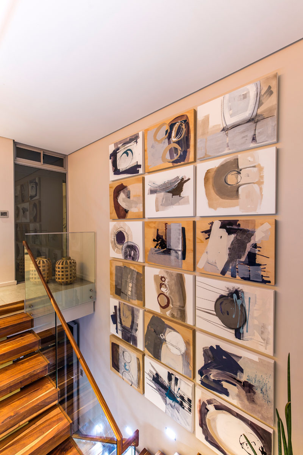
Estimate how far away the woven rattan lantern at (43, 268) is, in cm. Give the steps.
Edge pixels: (39, 257), (39, 281)
Actual size ≈ 30.9 cm
Size in pixels = 281 − 257 = 24 px
Focal length ≈ 210 px
Depth = focal length × actual size ÷ size in pixels = 210 × 30.9 ÷ 24 = 270.4 cm
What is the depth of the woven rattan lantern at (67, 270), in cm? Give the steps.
Edge pixels: (65, 257), (65, 284)
Actual size ≈ 36.5 cm
Size in pixels = 284 − 257 = 27 px
Depth = focal length × actual size ÷ size in pixels = 210 × 36.5 ÷ 27 = 283.9 cm
